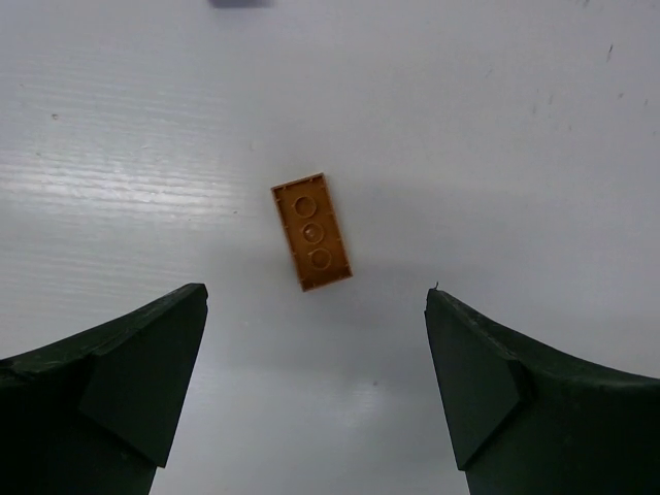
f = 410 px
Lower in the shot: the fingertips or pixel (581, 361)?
pixel (581, 361)
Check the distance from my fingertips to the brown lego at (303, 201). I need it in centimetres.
10.2 cm
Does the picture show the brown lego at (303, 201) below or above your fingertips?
above
